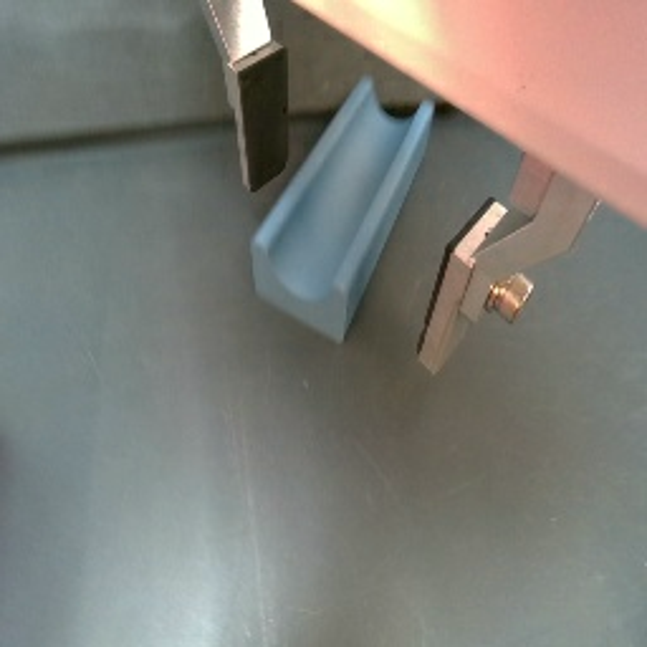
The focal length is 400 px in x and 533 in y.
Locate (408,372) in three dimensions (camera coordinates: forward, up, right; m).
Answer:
(0.145, -0.013, 0.034)

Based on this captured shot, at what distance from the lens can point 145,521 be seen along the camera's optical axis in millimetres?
118

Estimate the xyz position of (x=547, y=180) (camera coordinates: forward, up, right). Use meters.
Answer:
(0.082, 0.023, 0.049)

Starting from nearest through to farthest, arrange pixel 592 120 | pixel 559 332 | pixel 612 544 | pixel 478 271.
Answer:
pixel 592 120 < pixel 478 271 < pixel 612 544 < pixel 559 332

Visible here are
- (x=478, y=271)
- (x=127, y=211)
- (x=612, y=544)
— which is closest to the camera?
(x=478, y=271)

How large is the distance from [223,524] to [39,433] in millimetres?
67

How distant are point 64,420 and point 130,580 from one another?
4.8 centimetres

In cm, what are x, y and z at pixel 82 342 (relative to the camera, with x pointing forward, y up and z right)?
(14.6, -0.4, -8.7)

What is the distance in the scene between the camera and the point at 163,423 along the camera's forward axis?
0.435 feet

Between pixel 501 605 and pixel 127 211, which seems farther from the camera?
pixel 127 211

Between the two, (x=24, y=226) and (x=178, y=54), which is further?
(x=178, y=54)

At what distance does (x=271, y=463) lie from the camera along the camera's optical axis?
0.128 metres

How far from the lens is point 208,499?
0.399ft

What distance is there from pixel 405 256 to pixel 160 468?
115mm

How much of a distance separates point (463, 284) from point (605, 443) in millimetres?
80

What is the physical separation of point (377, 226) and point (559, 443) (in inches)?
3.36

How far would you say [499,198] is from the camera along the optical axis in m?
0.193

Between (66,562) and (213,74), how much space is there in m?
0.169

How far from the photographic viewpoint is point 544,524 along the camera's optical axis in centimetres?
12.2

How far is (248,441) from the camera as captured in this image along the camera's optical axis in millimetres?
131

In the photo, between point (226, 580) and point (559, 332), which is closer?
point (226, 580)

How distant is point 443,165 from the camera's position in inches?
7.97

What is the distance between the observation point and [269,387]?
5.53 inches
